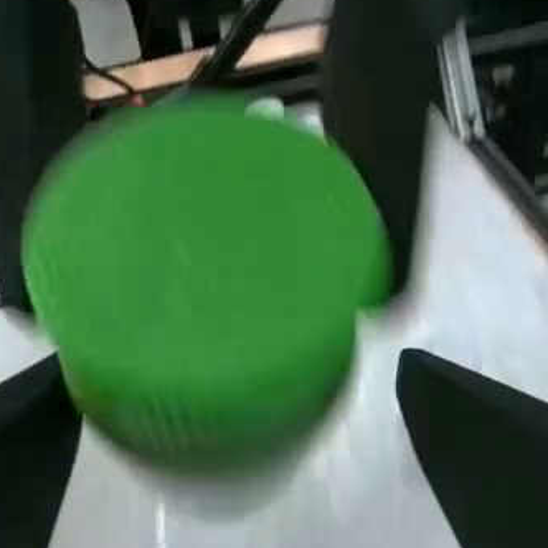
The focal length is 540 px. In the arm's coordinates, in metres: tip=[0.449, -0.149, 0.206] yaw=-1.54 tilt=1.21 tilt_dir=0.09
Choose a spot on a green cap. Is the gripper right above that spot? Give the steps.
Green cap: at (205, 281)
Spot straight below the gripper: (245, 370)
Offset right in the image ≈ -0.002 m
Offset up in the image ≈ -0.024 m (measured in the arm's xy plane; from this camera angle, the point appears above the landing spot)
Image right, in the arm's axes = (cos(yaw), sin(yaw)) = (cos(-1.54), sin(-1.54)) = (0.031, -1.000)
Image up, in the arm's axes = (-sin(yaw), cos(yaw)) = (1.000, 0.031)
Move = offset right * image right + offset up * image up = -0.002 * (0.031, -1.000) + (-0.024) * (1.000, 0.031) = (-0.024, 0.001) m
New position = tip + move = (0.449, -0.149) + (-0.024, 0.001) = (0.425, -0.148) m
Distance to move = sqrt((-0.024)^2 + 0.001^2) = 0.024 m
Lined up (within 0.02 m)? 0.024 >= 0.02, so no
